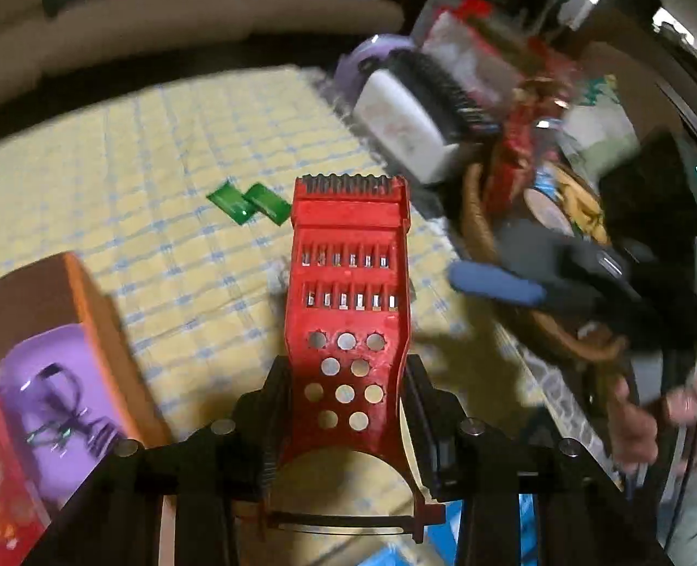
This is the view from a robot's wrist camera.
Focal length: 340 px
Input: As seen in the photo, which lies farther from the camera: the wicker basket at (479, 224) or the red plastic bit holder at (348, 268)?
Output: the wicker basket
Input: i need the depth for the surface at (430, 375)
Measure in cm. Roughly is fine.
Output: 31 cm
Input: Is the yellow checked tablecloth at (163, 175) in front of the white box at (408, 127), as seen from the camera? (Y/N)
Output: Y
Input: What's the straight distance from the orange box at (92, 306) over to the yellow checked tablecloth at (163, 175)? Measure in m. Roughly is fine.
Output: 0.21 m
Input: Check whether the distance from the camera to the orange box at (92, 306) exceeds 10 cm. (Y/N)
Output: Y
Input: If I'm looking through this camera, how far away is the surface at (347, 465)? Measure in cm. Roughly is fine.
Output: 25 cm
